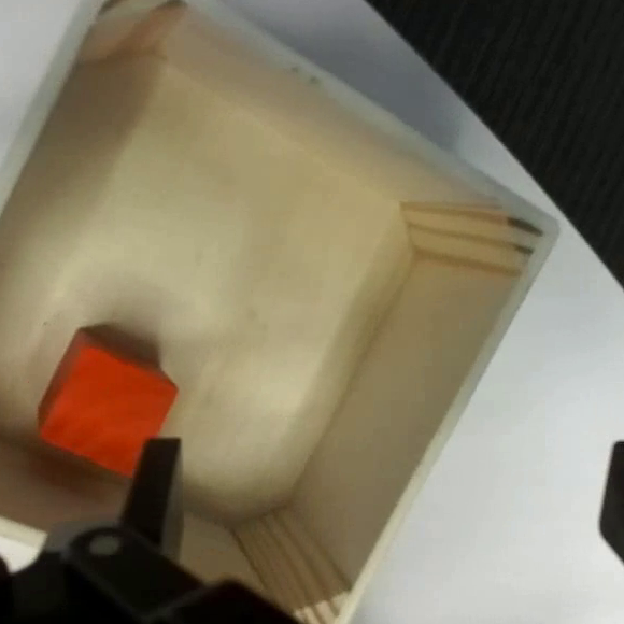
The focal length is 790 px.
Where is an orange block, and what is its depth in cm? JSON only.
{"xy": [109, 397], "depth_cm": 21.7}
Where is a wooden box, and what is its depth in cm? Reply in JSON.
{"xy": [238, 222], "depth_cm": 24.6}
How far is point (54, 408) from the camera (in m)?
0.216
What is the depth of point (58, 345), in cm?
24.1
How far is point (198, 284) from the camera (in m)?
0.248
